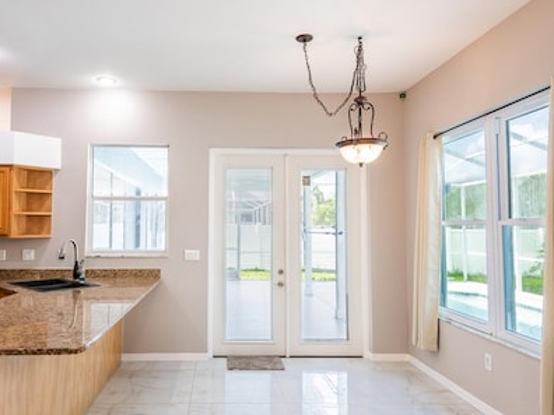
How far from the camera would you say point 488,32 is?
10.8ft

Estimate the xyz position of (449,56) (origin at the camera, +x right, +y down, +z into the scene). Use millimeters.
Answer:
(1477, -1312, 3742)

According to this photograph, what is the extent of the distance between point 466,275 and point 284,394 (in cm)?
189

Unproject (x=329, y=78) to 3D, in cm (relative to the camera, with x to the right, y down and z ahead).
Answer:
(49, -128, 410)

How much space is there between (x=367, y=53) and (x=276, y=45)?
831mm

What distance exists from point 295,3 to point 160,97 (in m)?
2.04

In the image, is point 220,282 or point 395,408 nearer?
point 395,408

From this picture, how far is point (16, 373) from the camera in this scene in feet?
5.35

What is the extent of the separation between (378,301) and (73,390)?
10.4 feet

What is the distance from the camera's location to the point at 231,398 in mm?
3110

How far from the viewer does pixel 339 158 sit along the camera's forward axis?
4592 mm

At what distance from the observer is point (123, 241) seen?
13.5 feet

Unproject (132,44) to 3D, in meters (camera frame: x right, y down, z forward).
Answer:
(-1.22, -1.35, 3.17)

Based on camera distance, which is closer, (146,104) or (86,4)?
(86,4)

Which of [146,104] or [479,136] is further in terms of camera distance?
[146,104]

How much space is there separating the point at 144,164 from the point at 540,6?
356 centimetres

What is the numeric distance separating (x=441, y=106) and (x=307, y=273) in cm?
210

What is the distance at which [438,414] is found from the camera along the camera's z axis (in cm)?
307

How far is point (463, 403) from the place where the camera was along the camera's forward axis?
330 cm

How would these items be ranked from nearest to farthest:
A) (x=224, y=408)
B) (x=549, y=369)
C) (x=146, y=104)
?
(x=549, y=369) → (x=224, y=408) → (x=146, y=104)

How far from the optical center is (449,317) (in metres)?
3.68

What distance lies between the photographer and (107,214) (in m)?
4.10

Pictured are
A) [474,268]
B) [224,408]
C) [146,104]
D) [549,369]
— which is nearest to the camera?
[549,369]
